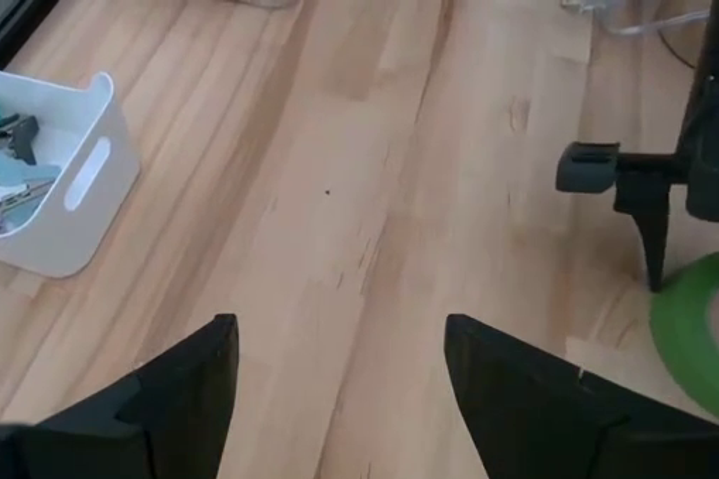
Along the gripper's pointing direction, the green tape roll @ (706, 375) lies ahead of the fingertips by 5.6 in.
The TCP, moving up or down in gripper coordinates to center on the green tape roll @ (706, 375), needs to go 4.2 in down.
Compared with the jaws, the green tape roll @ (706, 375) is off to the right.
